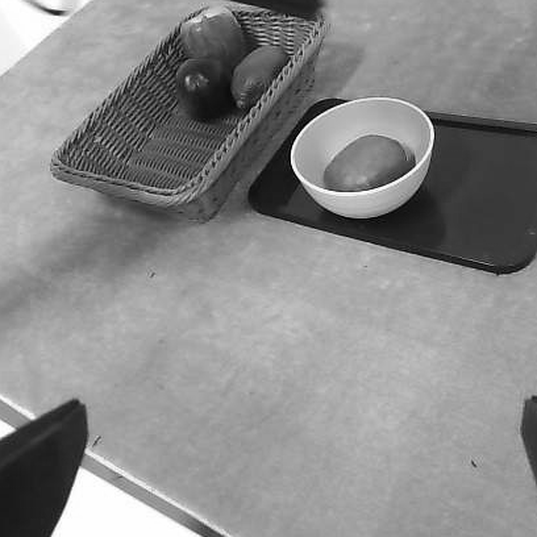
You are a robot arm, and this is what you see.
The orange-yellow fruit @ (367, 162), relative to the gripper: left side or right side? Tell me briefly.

The orange-yellow fruit @ (367, 162) lies to the gripper's right.

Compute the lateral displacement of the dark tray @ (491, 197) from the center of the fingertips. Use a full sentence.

The off-center distance of the dark tray @ (491, 197) from the gripper centerline is 0.156m to the right.

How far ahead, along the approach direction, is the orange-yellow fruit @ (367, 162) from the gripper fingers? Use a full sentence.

Moving straight along its axis, the tool tip reaches the level of the orange-yellow fruit @ (367, 162) after 0.390m.

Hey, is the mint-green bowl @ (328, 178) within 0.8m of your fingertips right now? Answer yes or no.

yes

